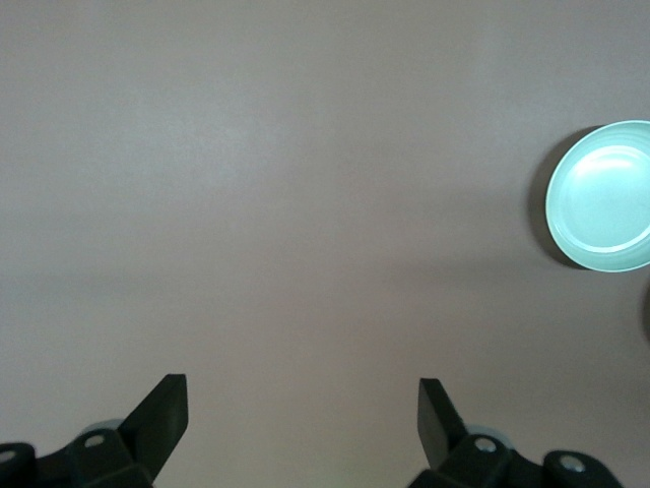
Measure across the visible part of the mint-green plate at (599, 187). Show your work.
Actual span ≈ 18.7 cm
Edge pixels: (597, 129), (597, 269)
Apparent span = 269 - 129 = 140 px
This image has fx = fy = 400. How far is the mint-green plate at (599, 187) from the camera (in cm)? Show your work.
Depth = focal length × actual span / apparent span = 400 × 18.7 / 140 = 53.4 cm
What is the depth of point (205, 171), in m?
0.55
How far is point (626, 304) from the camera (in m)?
0.57
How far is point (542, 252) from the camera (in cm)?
55.7
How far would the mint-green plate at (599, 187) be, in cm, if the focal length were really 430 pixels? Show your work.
Depth = focal length × actual span / apparent span = 430 × 18.7 / 140 = 57.4 cm
